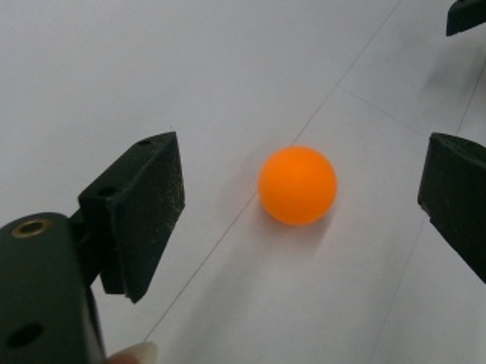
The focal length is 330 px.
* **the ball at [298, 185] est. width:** 3.9 cm
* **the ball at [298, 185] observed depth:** 15.2 cm
